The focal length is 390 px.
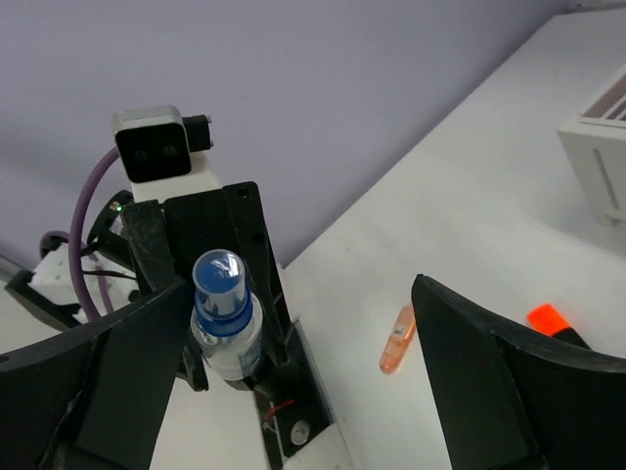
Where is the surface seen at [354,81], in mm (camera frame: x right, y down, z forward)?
(70, -275, 678)

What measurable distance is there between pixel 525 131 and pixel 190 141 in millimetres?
501

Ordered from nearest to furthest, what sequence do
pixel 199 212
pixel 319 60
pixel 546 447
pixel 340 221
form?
1. pixel 546 447
2. pixel 199 212
3. pixel 319 60
4. pixel 340 221

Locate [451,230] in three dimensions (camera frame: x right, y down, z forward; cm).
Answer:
(18.8, -1.0, 53.2)

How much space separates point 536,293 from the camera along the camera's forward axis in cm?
39.3

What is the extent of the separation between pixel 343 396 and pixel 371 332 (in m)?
0.088

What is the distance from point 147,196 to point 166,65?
1.420 feet

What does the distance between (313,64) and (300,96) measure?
2.21 inches

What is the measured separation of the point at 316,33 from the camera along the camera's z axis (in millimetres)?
630

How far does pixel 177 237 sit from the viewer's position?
237mm

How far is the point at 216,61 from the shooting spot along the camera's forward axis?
60.7cm

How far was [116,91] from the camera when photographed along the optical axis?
22.82 inches

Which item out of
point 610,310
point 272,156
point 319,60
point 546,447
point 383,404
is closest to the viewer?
point 546,447

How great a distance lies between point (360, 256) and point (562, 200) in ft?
0.975

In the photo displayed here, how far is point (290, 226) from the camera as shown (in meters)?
0.763

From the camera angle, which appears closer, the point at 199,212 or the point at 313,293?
the point at 199,212

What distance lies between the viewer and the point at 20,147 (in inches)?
22.43

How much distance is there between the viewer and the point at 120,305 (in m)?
0.401

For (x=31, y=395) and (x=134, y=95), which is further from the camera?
(x=134, y=95)

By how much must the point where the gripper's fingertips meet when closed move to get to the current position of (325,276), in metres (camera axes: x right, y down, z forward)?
(0.023, 0.047, 0.517)

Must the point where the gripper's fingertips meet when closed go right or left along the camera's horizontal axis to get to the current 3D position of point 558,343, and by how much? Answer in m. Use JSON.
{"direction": "right", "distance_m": 0.059}

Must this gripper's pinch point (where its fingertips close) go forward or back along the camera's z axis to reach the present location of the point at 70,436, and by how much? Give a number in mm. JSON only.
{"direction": "back", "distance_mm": 73}

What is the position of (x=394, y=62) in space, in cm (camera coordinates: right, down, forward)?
(14.2, -31.2, 68.2)

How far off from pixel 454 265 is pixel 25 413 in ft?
1.581

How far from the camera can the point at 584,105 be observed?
335 mm

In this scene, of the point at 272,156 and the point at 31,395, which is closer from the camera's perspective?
the point at 31,395

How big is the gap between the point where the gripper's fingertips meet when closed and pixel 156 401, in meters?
0.062
